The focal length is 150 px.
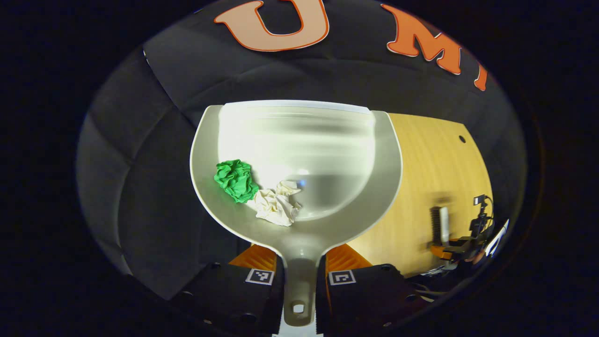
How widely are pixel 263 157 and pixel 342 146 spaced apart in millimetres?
79

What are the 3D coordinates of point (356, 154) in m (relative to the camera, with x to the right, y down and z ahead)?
(0.060, -0.019, 0.146)

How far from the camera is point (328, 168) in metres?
0.145

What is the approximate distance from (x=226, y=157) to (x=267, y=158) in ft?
0.144

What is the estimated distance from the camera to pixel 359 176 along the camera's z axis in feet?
0.478

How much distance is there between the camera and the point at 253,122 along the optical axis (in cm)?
13.7

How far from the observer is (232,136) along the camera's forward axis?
0.455 ft

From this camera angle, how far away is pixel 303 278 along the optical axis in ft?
0.273

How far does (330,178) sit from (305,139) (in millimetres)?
50

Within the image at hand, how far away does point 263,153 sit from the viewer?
14.2cm

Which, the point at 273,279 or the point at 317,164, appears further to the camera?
the point at 317,164

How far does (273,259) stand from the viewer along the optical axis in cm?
8.7

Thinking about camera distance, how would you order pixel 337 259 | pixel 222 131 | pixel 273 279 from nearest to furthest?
pixel 273 279 → pixel 337 259 → pixel 222 131

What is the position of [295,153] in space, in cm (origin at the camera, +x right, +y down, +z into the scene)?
(-0.3, -1.9, 14.3)

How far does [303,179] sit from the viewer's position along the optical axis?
145 millimetres

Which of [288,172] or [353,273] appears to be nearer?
[353,273]

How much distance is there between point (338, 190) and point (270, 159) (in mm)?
75
